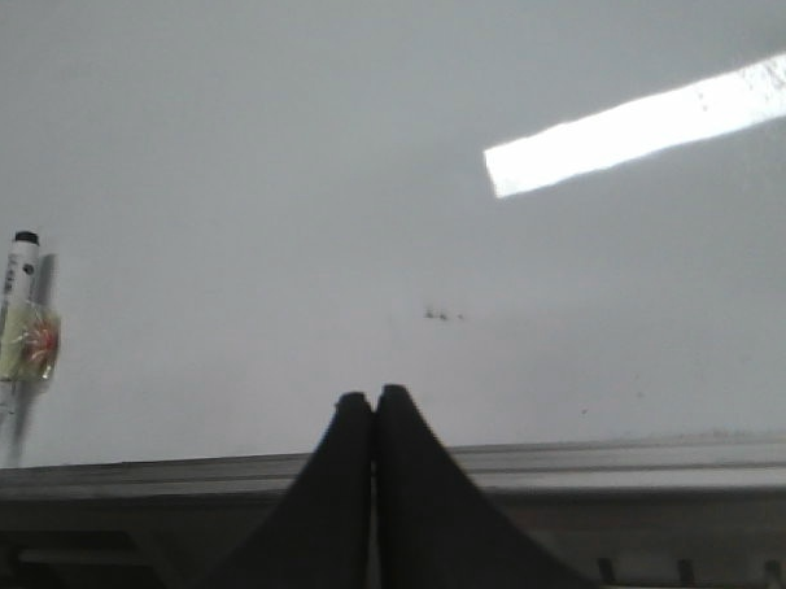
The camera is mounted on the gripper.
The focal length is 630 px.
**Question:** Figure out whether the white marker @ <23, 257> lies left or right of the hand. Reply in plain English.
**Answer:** Easy: left.

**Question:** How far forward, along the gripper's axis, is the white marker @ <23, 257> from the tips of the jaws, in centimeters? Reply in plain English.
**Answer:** I'd say 28.3 cm.

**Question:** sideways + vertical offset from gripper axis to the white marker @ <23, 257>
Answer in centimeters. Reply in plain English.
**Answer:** Move the gripper 21.8 cm to the left and 6.6 cm down.

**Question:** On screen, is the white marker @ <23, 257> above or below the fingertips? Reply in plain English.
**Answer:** The white marker @ <23, 257> appears above the fingertips in the image.

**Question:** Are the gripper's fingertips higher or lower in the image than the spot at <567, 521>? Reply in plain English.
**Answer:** The gripper's fingertips are higher in the image.

